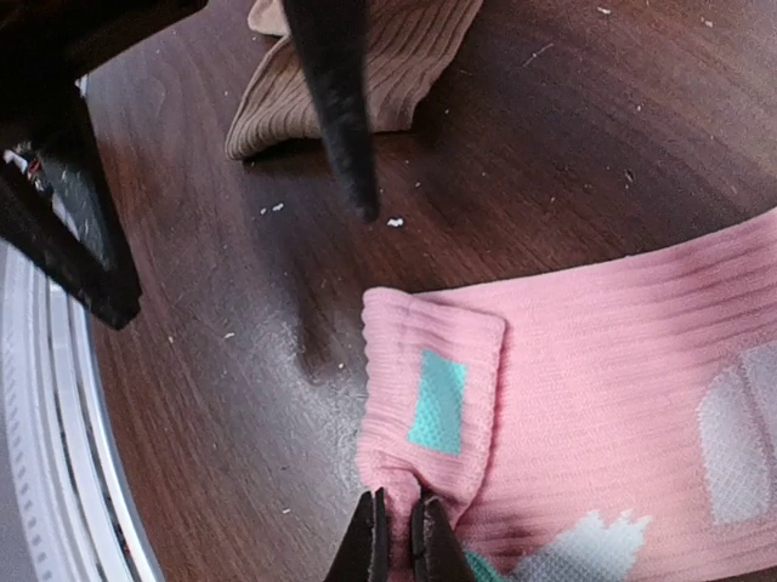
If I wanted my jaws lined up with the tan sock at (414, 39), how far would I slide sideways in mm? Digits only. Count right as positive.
6
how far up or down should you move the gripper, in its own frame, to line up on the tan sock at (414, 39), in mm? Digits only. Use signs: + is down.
-122
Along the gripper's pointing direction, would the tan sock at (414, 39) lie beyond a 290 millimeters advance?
No
